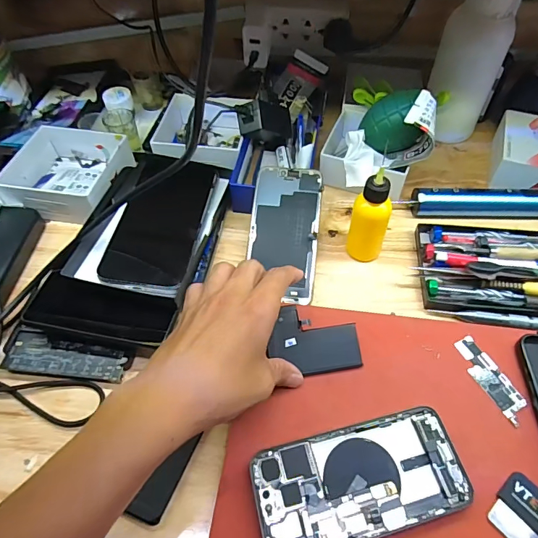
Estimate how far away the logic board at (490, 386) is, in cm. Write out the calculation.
Edges: (458, 340), (519, 411)
Physical size ≈ 7.7 cm
Size in pixels = sqrt((519 - 458)^2 + (411 - 340)^2) = 94 px
Focal length ≈ 410 px
Distance from the camera = focal length * physical size / size in pixels = 410 * 7.7 / 94 = 33.6 cm
